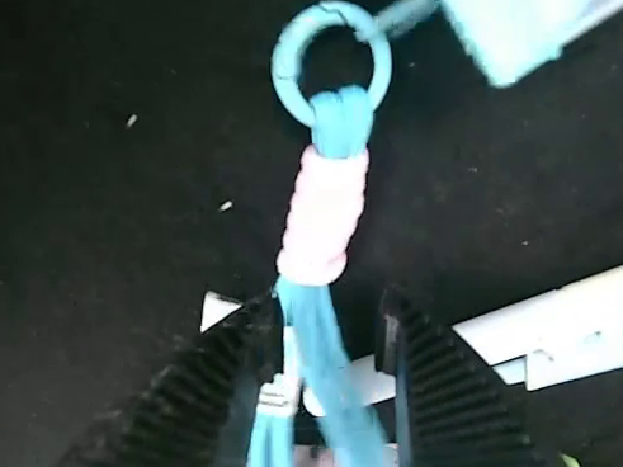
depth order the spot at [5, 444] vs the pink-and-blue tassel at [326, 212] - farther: spot at [5, 444]
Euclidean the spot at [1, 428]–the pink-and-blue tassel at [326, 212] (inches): 5.4
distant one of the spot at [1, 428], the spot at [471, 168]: spot at [1, 428]
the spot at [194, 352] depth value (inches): 4.3
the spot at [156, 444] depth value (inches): 3.5
